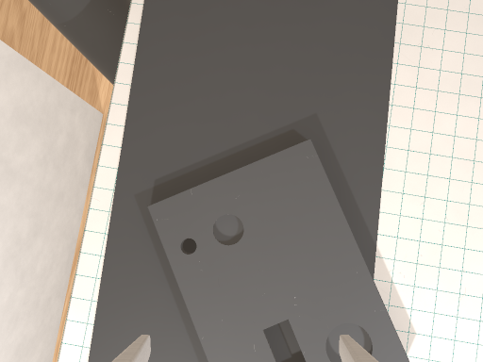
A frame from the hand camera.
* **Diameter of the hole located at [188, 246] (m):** 0.012
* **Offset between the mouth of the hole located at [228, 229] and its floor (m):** 0.003
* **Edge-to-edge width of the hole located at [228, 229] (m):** 0.024
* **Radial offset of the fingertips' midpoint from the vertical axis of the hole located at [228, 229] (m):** 0.042
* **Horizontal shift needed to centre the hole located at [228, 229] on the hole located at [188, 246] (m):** 0.033
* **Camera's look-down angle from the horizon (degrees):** 84
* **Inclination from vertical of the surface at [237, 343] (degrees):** 90
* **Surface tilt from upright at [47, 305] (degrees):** 0
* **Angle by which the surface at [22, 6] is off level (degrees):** 0
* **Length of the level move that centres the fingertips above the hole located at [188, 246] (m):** 0.052
